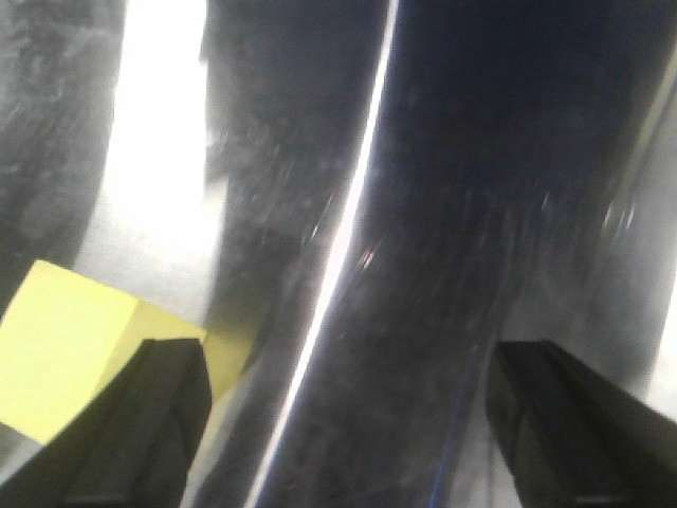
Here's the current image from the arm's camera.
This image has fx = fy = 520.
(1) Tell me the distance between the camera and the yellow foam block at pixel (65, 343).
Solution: 172 millimetres.
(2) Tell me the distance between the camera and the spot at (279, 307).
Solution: 254 millimetres.
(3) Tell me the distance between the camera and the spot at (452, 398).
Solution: 230 millimetres.
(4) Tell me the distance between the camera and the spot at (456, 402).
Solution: 229 millimetres.
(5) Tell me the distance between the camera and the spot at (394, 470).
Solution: 226 millimetres.
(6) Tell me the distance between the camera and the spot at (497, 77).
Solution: 289 millimetres.
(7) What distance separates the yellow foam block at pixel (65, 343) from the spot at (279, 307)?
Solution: 102 millimetres.
